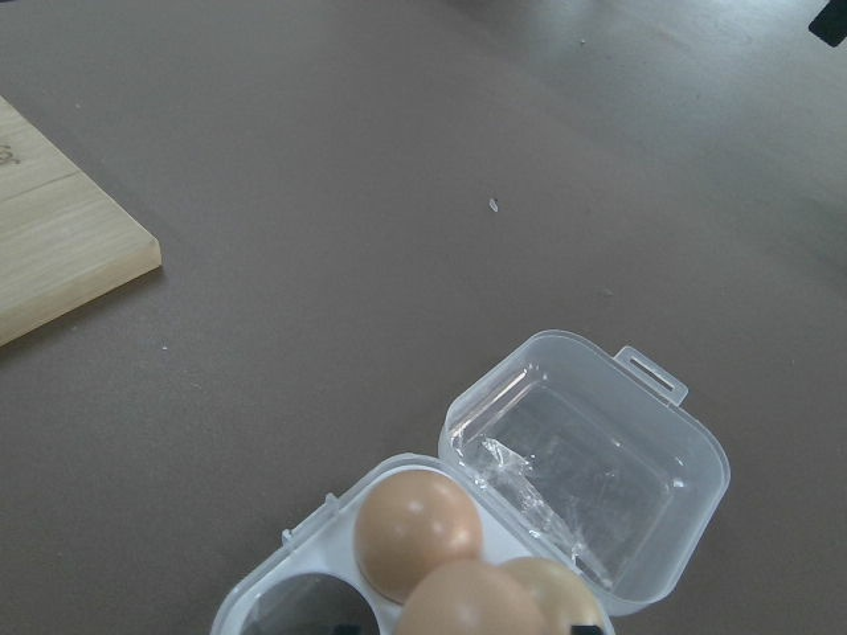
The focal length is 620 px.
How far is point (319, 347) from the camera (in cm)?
29.3
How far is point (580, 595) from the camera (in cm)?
18.2
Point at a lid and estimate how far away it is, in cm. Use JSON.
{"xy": [577, 437], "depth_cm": 28.6}
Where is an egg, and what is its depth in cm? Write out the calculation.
Pixel: (418, 523)
Endpoints: (357, 562), (467, 496)
Apparent size = sqrt((467 - 357)^2 + (562 - 496)^2) = 128 px
True size: about 4.0 cm
Distance = focal length * true size / apparent size = 620 * 4.0 / 128 = 19.4 cm
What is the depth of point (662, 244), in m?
0.400
